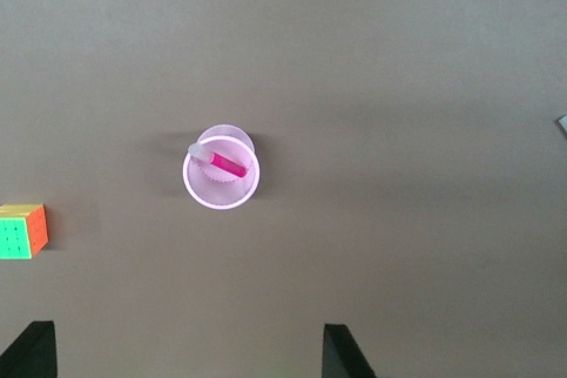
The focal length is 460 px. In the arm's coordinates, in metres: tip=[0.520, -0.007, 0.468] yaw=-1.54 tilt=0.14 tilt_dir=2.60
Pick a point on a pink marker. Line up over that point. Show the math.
Pink marker: pixel (197, 150)
Where the gripper would land: (235, 156)
Offset right in the image ≈ -0.042 m
Offset up in the image ≈ 0.019 m
Image right, in the arm's axes = (cos(yaw), sin(yaw)) = (cos(-1.54), sin(-1.54)) = (0.031, -1.000)
Image up, in the arm's axes = (-sin(yaw), cos(yaw)) = (1.000, 0.031)
Move = offset right × image right + offset up × image up = -0.042 × (0.031, -1.000) + 0.019 × (1.000, 0.031) = (0.018, 0.043) m
New position = tip + move = (0.520, -0.007) + (0.018, 0.043) = (0.538, 0.036) m
Distance to move = √(0.018² + 0.043²) = 0.047 m
Lined up already (within 0.02 m)? 0.047 ≥ 0.02, so no
